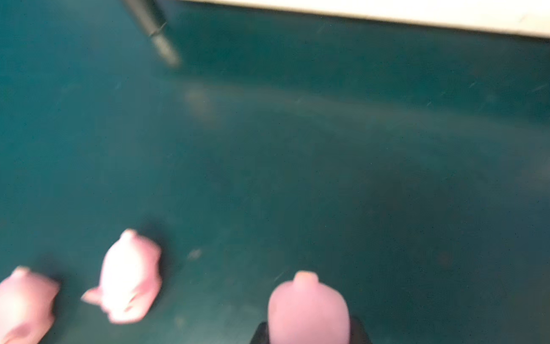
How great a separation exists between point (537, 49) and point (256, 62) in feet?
0.751

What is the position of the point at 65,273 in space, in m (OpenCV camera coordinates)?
(-0.145, 0.066, 0.214)

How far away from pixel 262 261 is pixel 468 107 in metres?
0.187

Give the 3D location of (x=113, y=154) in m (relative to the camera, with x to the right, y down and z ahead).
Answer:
(-0.125, -0.013, 0.236)

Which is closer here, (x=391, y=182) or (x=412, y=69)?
(x=391, y=182)

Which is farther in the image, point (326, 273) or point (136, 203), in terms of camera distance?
point (136, 203)

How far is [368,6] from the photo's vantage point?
0.579 feet

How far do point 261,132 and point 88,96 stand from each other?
15.3cm

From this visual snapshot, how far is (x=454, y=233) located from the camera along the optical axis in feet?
0.597

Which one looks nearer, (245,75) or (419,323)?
(419,323)

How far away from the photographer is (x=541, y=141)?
0.190 m

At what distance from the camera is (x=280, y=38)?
0.247 meters

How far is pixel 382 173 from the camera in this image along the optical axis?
0.201 metres

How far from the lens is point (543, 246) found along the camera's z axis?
0.171 metres

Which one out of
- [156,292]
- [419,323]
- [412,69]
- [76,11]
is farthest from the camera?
[76,11]

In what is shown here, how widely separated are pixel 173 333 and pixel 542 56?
0.335 m

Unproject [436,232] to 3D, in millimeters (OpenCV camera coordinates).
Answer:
(111, 38, 184)

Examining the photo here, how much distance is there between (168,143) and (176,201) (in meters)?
0.045

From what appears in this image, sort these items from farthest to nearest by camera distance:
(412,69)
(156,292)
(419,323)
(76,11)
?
(76,11)
(412,69)
(156,292)
(419,323)

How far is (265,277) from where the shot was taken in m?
0.192

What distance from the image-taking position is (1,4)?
30.3 cm

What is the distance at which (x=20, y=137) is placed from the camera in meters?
0.253

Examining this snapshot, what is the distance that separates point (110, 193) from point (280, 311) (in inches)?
7.54
